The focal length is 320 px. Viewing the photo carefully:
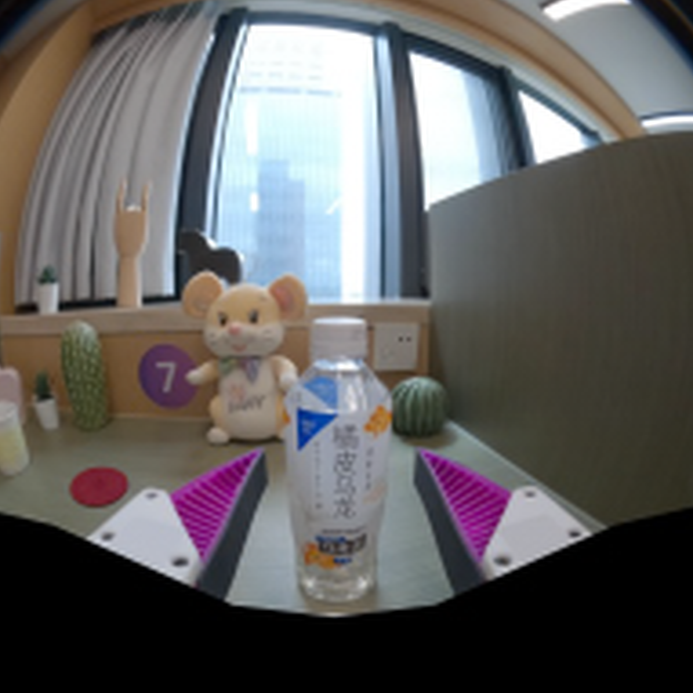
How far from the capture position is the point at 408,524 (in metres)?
0.283

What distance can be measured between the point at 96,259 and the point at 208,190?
1.431ft

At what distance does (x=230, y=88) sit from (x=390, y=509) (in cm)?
140.6

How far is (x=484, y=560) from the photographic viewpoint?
2.60 inches

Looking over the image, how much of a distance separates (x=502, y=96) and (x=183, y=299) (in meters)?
1.894

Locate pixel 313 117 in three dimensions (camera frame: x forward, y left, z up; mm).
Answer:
(1041, 125, 926)

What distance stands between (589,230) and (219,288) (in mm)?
492

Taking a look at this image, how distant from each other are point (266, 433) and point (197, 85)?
119.1cm

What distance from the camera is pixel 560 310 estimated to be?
0.957 ft

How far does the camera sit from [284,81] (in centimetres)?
95.8

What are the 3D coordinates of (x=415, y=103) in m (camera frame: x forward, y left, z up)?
(1.023, -0.305, 1.018)

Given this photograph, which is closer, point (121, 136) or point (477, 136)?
point (121, 136)

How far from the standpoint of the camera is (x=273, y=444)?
45.5cm

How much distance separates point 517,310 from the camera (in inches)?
14.45

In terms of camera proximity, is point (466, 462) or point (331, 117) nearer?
point (466, 462)

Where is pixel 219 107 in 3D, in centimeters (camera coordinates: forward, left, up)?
(81.7, 44.7, 84.8)

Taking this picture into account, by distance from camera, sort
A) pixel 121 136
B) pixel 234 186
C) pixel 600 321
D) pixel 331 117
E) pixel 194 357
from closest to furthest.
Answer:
pixel 600 321 → pixel 194 357 → pixel 121 136 → pixel 234 186 → pixel 331 117

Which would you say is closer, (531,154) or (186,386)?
(186,386)

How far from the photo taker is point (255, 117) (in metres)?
0.962

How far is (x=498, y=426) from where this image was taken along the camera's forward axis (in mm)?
410

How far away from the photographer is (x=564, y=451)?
0.285m

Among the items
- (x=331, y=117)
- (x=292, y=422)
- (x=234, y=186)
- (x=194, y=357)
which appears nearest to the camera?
(x=292, y=422)

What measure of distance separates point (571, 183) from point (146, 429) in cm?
69.6
